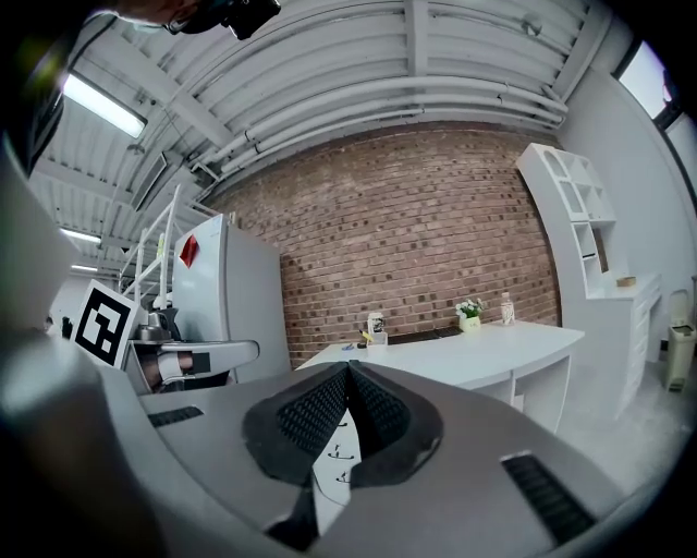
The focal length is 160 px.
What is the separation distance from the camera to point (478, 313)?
0.786m

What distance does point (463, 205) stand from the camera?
3.217 feet

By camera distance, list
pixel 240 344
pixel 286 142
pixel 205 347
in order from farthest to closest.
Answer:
pixel 286 142 > pixel 240 344 > pixel 205 347

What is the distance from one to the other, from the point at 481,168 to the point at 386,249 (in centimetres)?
107.4

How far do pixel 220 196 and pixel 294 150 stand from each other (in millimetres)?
1088

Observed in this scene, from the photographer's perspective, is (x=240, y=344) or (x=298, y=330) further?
(x=298, y=330)

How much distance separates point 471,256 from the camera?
0.943 meters

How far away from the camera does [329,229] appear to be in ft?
3.894

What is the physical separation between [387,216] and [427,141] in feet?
2.754

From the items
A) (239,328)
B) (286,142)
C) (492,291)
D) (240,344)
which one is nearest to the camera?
(240,344)

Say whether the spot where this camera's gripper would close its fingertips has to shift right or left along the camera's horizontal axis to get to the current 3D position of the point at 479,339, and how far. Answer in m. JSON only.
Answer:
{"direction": "right", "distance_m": 0.614}

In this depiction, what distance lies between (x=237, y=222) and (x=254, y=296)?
106.1cm

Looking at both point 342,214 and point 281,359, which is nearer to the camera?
point 281,359

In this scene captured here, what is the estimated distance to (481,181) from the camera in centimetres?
95.5

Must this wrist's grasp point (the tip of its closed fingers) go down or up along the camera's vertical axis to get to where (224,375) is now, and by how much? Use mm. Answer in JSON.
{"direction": "down", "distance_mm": 59}

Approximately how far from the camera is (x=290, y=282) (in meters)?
1.217

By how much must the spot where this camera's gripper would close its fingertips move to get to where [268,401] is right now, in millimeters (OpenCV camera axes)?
(-27, -3, -52)

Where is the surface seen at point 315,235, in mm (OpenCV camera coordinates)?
(-261, -330, 1208)

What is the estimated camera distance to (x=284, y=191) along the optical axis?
4.377 feet

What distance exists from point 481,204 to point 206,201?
3022 millimetres

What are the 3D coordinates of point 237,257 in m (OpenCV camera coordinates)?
(-0.596, -0.117, 0.777)

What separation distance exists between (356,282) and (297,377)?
3.359 feet

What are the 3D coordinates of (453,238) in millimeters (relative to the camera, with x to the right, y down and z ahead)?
(695, -278, 981)

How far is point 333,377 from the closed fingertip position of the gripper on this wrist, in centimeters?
1.9

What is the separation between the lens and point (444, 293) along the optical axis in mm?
964

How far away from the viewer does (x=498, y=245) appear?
2.952 ft

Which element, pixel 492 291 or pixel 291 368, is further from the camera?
pixel 291 368
